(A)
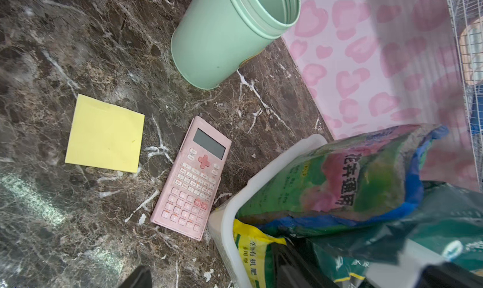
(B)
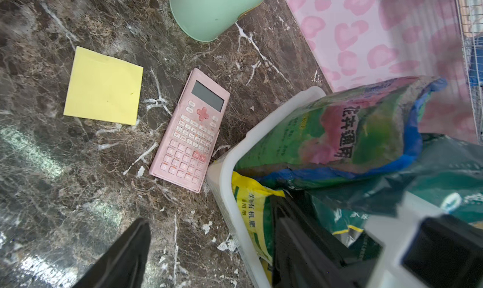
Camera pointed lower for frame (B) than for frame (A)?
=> yes
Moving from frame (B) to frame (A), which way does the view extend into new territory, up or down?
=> up
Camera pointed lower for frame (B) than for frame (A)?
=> yes
